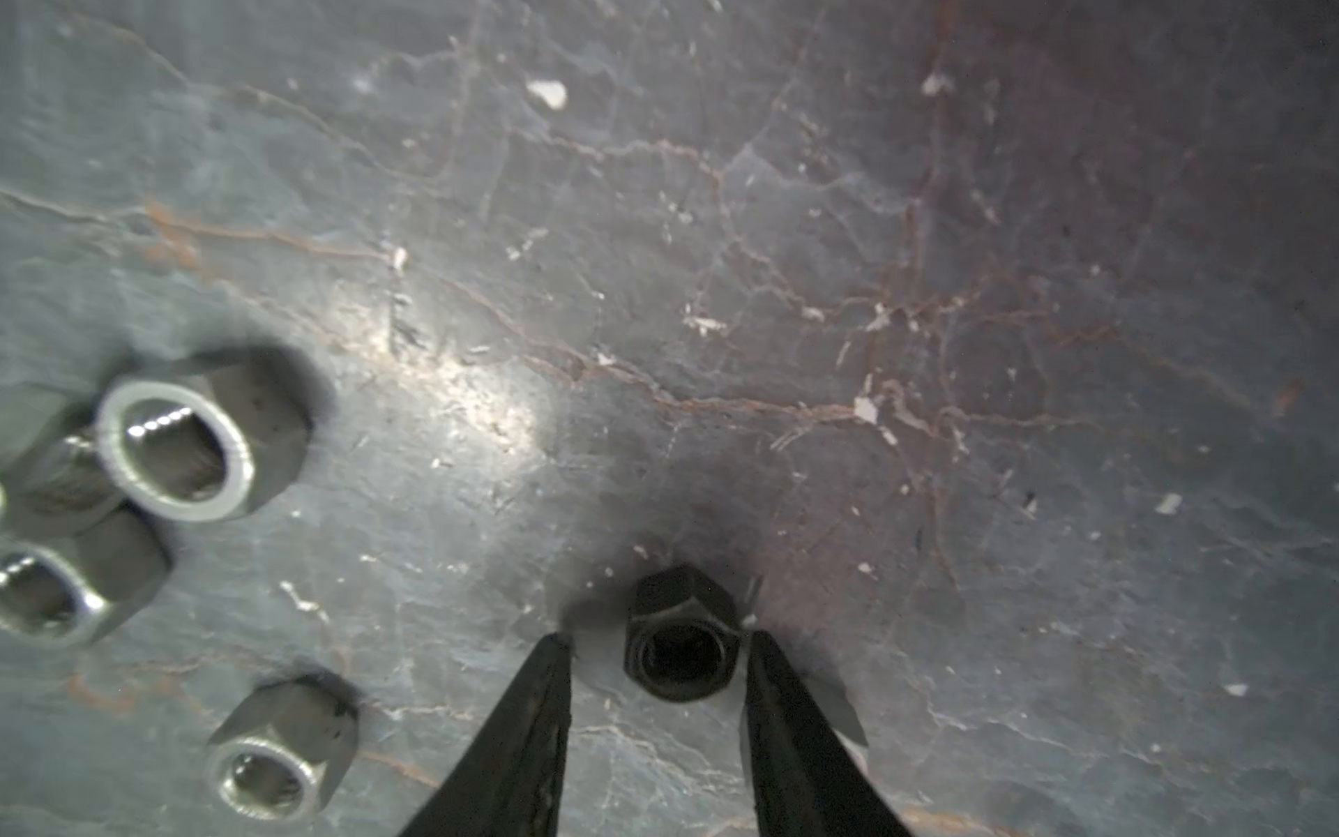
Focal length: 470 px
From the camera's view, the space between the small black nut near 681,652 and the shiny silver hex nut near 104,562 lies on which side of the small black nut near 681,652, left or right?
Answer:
left
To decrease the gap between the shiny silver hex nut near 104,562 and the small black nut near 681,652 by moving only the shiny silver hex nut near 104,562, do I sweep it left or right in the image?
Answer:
right
